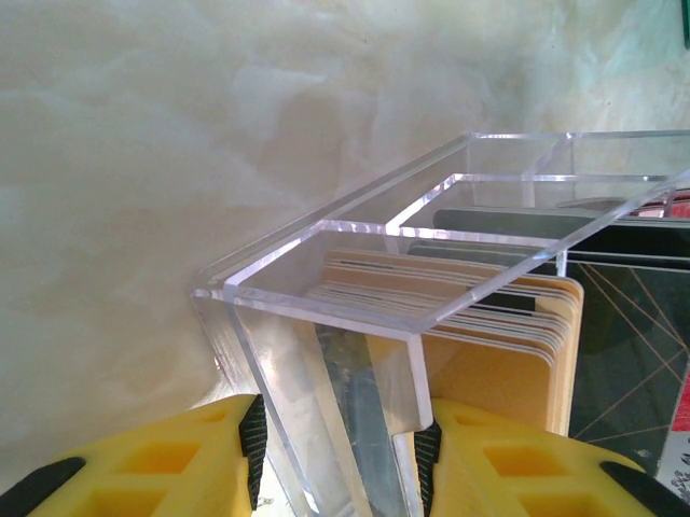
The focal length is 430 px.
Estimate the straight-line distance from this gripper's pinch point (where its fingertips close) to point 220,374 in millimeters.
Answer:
30

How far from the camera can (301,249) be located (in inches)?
3.88

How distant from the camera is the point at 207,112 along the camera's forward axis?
0.262 ft

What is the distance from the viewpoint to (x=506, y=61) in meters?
0.13

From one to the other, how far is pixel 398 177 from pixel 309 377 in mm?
61

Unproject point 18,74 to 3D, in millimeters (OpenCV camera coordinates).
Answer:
(-47, -28, 62)

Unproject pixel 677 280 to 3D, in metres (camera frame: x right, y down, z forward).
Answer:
(0.063, 0.003, 0.077)

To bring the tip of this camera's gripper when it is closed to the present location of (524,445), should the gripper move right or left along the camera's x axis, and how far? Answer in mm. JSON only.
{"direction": "right", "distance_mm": 30}

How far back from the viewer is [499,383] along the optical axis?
0.241 ft

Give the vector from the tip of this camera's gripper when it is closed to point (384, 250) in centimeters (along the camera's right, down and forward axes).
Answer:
(1.0, -3.7, 0.2)

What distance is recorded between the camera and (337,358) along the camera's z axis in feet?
0.24

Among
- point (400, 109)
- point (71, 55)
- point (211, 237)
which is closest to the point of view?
point (71, 55)

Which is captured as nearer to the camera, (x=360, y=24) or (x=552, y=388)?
(x=552, y=388)

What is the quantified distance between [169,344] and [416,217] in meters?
0.06

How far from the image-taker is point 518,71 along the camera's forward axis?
0.454ft

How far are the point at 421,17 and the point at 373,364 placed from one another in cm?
8.8

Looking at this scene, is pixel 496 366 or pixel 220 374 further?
pixel 220 374

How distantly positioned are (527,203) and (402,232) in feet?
0.10

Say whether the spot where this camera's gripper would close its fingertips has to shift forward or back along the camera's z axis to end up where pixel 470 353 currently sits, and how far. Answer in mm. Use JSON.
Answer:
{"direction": "back", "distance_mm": 21}

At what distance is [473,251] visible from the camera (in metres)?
0.08

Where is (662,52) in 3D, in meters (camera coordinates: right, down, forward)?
(0.162, -0.105, 0.210)

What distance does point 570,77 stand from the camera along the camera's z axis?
0.16 metres

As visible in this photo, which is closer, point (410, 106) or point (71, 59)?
point (71, 59)

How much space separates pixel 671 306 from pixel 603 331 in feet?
0.04

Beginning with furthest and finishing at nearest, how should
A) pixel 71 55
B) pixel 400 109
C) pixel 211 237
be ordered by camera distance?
1. pixel 400 109
2. pixel 211 237
3. pixel 71 55

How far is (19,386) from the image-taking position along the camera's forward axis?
0.07 metres

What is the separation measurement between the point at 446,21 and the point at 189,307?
0.10 metres
